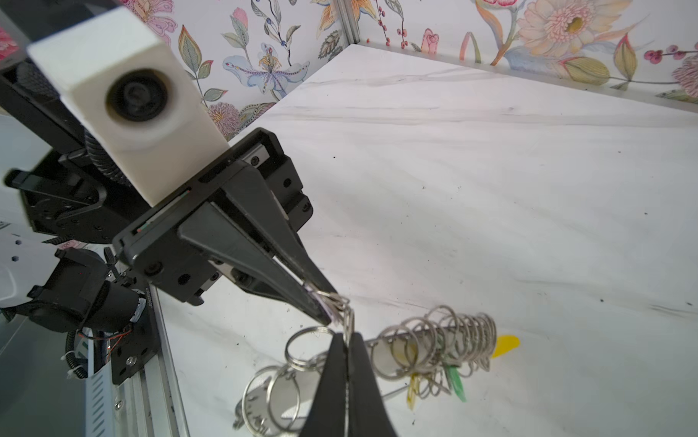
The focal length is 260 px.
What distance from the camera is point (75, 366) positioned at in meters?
0.41

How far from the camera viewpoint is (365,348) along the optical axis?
8.6 centimetres

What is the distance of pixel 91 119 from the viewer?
0.08 m

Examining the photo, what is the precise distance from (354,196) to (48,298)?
0.41 meters

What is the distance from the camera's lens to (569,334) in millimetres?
255

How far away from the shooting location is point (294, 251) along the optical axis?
4.74 inches

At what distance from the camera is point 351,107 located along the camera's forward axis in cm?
55.8

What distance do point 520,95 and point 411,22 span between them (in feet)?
1.06

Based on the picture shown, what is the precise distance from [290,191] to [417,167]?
287 millimetres

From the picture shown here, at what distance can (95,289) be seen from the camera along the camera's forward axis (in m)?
0.35

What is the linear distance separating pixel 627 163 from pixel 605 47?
190mm

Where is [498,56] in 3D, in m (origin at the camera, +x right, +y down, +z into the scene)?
(0.298, -0.303, 0.497)

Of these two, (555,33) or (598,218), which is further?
(555,33)

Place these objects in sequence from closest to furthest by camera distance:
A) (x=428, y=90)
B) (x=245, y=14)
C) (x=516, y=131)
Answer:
(x=516, y=131) → (x=428, y=90) → (x=245, y=14)

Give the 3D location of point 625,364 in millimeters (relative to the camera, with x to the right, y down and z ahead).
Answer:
(241, 118, 234)

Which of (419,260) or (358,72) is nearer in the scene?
(419,260)

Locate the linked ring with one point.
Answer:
(349, 318)

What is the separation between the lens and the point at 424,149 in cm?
43.1
